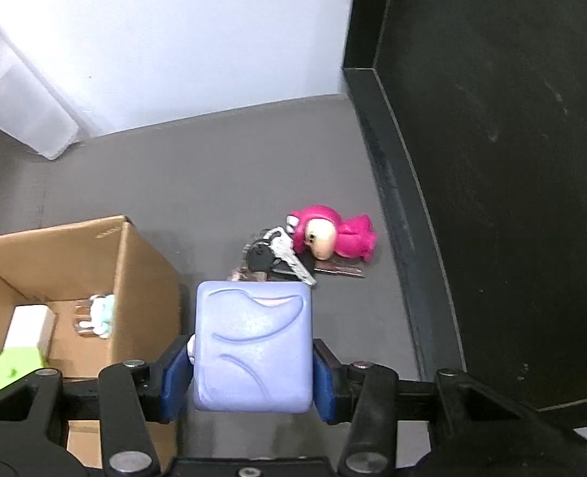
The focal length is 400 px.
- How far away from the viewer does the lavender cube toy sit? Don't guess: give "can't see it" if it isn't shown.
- 0.117 metres
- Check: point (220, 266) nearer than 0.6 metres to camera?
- yep
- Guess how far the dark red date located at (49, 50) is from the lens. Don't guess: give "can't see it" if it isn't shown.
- can't see it
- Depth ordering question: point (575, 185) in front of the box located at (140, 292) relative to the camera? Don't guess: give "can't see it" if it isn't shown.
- yep
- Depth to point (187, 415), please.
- 0.265 metres
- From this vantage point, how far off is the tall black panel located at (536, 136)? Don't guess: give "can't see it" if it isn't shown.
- 0.186 metres
